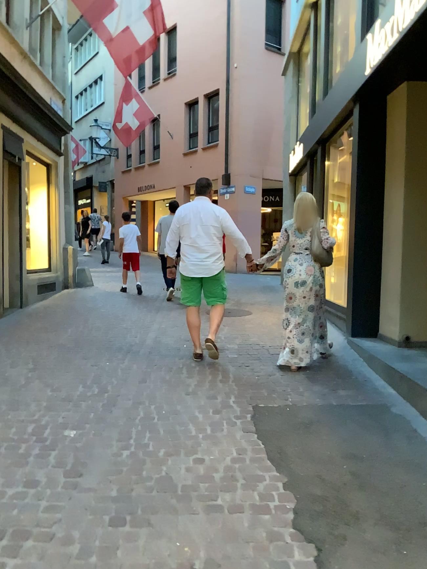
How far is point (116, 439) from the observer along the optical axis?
322cm

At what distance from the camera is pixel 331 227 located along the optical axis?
195 inches

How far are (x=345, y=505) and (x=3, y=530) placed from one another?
156 cm

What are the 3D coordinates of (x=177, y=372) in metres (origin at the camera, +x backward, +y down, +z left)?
(-4.69, 0.79, 0.32)

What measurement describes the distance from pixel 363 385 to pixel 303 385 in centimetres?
50

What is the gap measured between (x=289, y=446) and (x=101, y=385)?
5.88 ft

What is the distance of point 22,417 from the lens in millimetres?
3540

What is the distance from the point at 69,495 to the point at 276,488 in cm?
103

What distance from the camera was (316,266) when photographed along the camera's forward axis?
4861 mm

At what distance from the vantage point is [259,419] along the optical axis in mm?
3586

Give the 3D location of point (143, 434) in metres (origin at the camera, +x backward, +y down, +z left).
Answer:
(-3.30, 0.95, 0.44)

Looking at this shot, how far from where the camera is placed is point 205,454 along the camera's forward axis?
303 centimetres

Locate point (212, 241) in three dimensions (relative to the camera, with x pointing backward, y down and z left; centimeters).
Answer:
(-499, -40, 1)

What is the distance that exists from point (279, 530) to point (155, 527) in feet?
1.77

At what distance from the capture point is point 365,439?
3.27 m

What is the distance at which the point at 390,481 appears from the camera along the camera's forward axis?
107 inches

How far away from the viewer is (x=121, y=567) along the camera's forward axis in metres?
2.04
